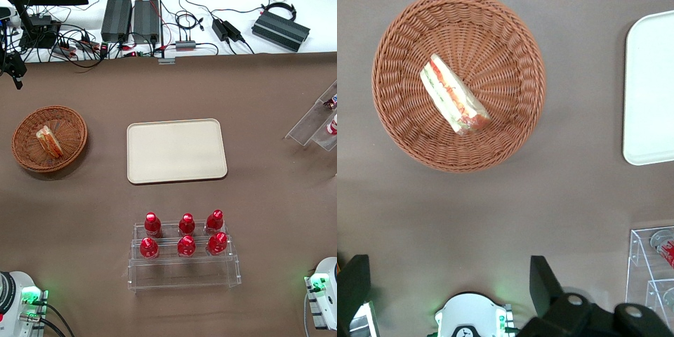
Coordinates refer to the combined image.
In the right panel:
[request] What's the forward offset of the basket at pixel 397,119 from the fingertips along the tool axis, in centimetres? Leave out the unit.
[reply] 36.1
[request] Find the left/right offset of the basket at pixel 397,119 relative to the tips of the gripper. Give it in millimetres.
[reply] left: 125
